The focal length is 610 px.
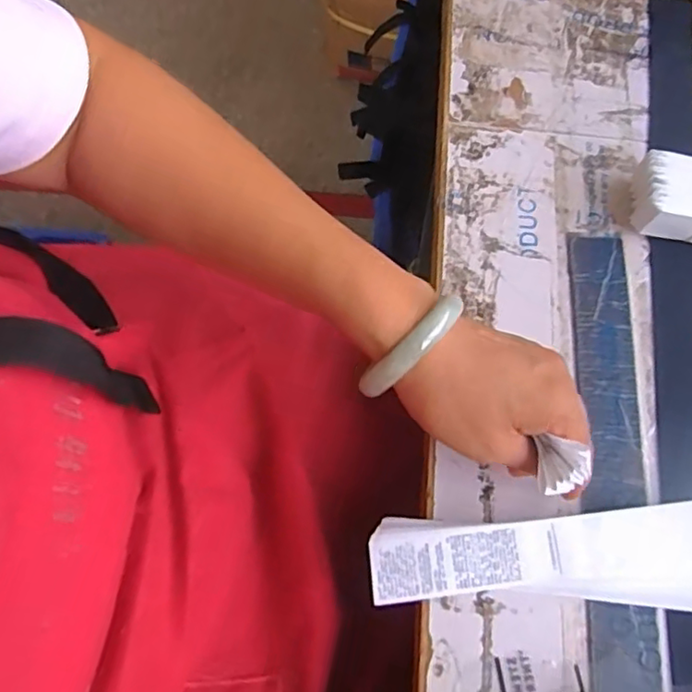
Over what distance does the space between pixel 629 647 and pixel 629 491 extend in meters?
0.08

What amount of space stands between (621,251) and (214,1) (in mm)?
1335

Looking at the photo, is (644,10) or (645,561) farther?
(644,10)

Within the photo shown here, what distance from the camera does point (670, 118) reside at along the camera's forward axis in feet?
1.42

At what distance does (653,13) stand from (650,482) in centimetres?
37.7

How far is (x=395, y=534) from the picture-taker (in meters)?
0.34

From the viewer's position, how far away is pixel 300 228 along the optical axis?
31.1 cm

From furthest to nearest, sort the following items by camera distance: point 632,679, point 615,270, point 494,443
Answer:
point 615,270, point 632,679, point 494,443

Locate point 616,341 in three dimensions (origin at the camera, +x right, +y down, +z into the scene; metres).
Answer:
(0.176, -0.002, 0.384)

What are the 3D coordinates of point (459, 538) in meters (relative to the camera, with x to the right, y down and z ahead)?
(0.062, 0.103, 0.337)

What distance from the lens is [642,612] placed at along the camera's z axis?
34.2 cm

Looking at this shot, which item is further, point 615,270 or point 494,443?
point 615,270

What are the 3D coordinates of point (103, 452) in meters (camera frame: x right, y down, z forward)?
(-0.115, 0.050, 0.316)

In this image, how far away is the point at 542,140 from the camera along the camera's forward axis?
427 mm

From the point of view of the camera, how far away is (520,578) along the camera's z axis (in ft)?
1.08

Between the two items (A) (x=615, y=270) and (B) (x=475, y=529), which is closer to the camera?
(B) (x=475, y=529)

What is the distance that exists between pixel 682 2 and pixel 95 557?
1.856 feet

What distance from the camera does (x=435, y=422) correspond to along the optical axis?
0.30 metres

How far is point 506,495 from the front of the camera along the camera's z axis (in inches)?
14.36

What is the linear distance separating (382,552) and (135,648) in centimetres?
12.3

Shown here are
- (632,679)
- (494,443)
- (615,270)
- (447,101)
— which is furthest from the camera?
(447,101)

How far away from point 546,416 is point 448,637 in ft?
0.45

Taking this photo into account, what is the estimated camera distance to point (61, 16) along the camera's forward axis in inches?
11.79
